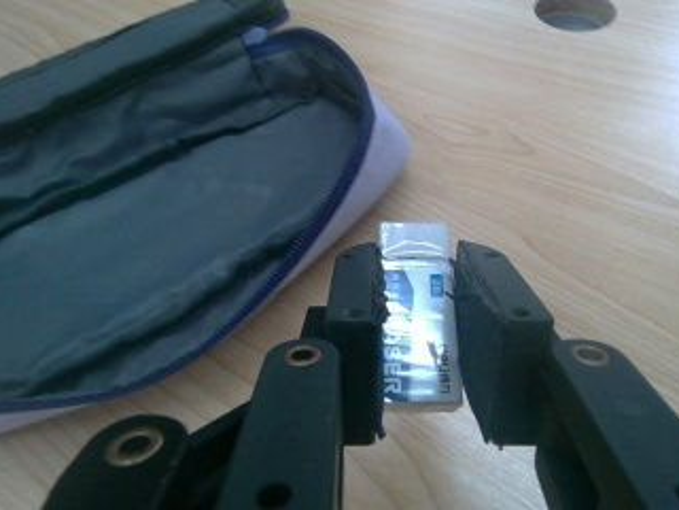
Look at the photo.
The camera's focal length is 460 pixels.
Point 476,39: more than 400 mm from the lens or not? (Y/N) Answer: N
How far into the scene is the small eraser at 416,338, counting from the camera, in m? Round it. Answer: 0.10
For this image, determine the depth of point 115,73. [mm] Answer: 230
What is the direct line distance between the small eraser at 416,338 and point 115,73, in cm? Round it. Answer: 21
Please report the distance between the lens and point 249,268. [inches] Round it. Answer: 7
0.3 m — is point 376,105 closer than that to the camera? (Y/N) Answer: Y
